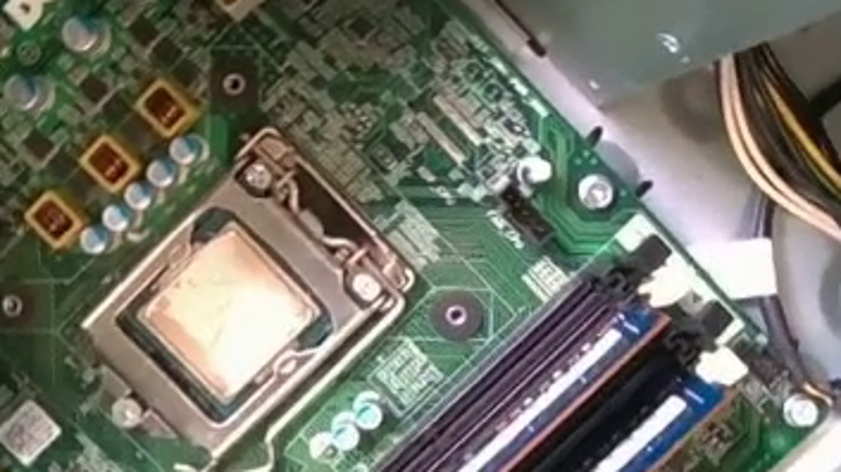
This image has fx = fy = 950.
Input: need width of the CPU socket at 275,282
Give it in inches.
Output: 2 inches.
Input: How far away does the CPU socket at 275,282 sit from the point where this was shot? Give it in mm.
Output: 219 millimeters.
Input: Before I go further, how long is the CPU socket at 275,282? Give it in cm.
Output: 7 centimeters.
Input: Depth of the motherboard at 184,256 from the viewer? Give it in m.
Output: 0.22 meters.
